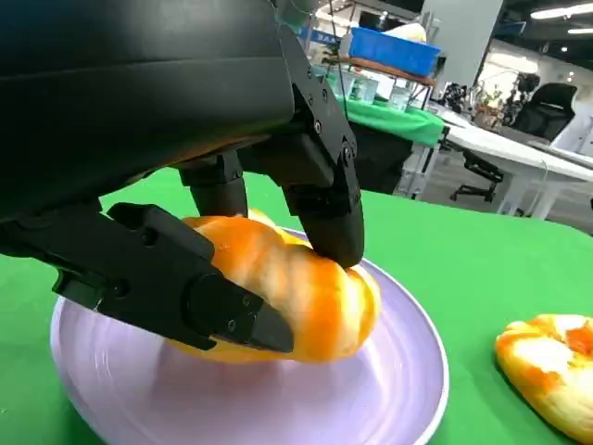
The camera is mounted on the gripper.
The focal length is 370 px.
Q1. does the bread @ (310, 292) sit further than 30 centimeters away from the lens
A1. no

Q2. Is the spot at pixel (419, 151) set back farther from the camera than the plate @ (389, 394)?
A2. yes

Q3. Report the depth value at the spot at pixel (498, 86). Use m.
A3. 5.122 meters

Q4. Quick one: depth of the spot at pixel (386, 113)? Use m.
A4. 0.903 meters

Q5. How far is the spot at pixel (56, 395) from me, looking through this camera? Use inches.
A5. 5.9 inches

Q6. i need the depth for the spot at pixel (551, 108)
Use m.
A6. 2.996 meters

